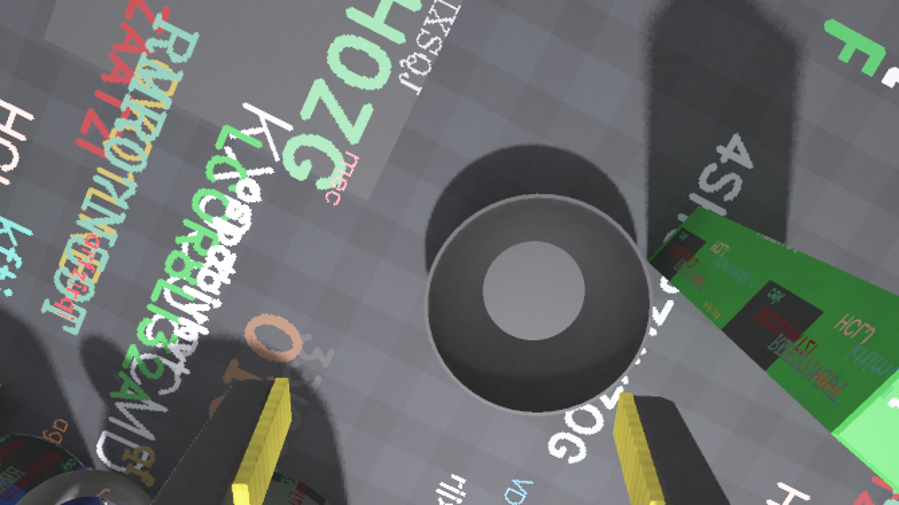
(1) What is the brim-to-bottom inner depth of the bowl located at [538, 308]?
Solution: 0.027m
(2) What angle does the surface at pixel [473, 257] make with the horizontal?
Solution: 41°
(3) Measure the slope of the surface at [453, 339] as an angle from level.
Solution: 54°
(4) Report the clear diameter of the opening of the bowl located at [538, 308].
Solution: 0.080m
